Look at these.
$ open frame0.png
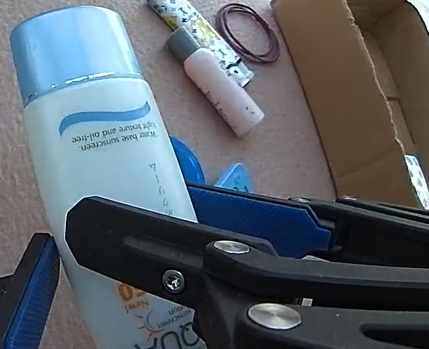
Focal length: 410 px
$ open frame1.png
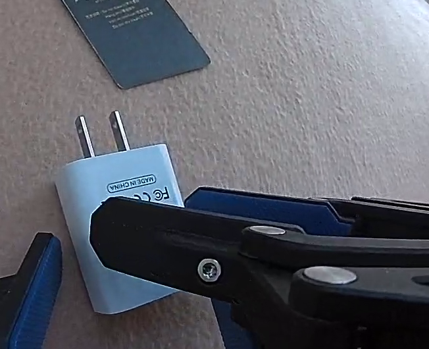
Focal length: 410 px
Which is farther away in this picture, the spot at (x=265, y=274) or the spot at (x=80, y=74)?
Given the spot at (x=265, y=274) and the spot at (x=80, y=74), the farther one from the lens is the spot at (x=80, y=74).
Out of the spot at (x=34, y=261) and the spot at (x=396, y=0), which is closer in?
Between the spot at (x=34, y=261) and the spot at (x=396, y=0), the one more in the foreground is the spot at (x=34, y=261).
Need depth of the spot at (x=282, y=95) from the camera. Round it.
From where the picture was taken, the spot at (x=282, y=95) is about 21 centimeters away.
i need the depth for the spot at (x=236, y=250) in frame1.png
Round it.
Relative to the camera, the spot at (x=236, y=250) in frame1.png sits at a depth of 8 centimeters.
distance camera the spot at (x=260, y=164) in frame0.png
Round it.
The distance from the camera to the spot at (x=260, y=164) in frame0.png is 25 centimeters.
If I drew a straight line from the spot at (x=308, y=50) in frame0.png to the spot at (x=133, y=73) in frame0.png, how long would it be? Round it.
The spot at (x=308, y=50) in frame0.png and the spot at (x=133, y=73) in frame0.png sit about 21 centimeters from each other.
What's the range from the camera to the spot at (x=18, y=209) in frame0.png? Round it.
The estimated depth of the spot at (x=18, y=209) in frame0.png from the camera is 16 centimeters.
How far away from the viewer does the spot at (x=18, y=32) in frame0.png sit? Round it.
The depth of the spot at (x=18, y=32) in frame0.png is 11 centimeters.
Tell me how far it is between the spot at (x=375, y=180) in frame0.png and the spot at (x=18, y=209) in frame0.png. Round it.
The spot at (x=375, y=180) in frame0.png and the spot at (x=18, y=209) in frame0.png are 21 centimeters apart.
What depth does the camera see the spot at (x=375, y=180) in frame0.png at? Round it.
From the lens, the spot at (x=375, y=180) in frame0.png is about 25 centimeters away.
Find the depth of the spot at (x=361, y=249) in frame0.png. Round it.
The spot at (x=361, y=249) in frame0.png appears at a camera distance of 11 centimeters.
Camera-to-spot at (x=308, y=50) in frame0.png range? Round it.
From the lens, the spot at (x=308, y=50) in frame0.png is about 29 centimeters away.
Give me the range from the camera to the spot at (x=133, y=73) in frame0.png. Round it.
Along the camera's viewing axis, the spot at (x=133, y=73) in frame0.png is 12 centimeters out.
